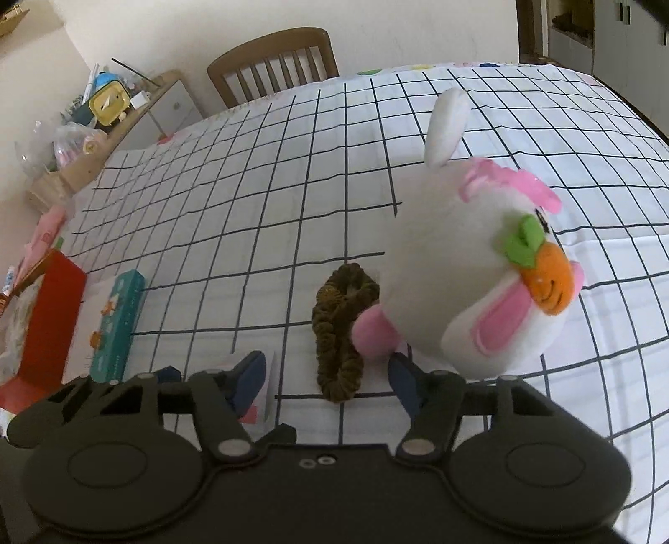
If you measured from the camera, would the point at (113,114) or the point at (236,286) be closer? Return JSON.
Answer: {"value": "point at (236,286)"}
Between the point at (138,123) and the point at (433,269), how far is it (metres)? Return JSON.
Answer: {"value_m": 0.938}
Not the pixel distance, the real one: how far is the point at (113,114) from the point at (236,286) (metres)? Return JSON.
Answer: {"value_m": 0.979}
I need the actual distance from the point at (193,66) to the point at (389,325), not the on-screen one. Give it in metres. Return JSON.
Answer: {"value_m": 1.229}
